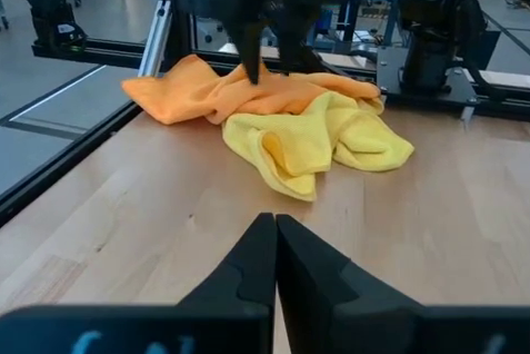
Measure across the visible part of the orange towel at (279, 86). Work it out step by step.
True span ~ 31.7 cm
Opposite edges: (125, 90), (373, 85)
Span in pixels = sqrt((373 - 125)**2 + (90 - 85)**2) = 248 px
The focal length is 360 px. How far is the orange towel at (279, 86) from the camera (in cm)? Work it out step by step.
Distance from the camera = focal length * true span / span in pixels = 360 * 31.7 / 248 = 46.0 cm
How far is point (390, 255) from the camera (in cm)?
27.6
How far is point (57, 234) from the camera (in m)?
0.292
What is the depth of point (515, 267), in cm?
26.7
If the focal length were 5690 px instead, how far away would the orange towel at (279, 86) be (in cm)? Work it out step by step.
Distance from the camera = focal length * true span / span in pixels = 5690 * 31.7 / 248 = 727.3 cm
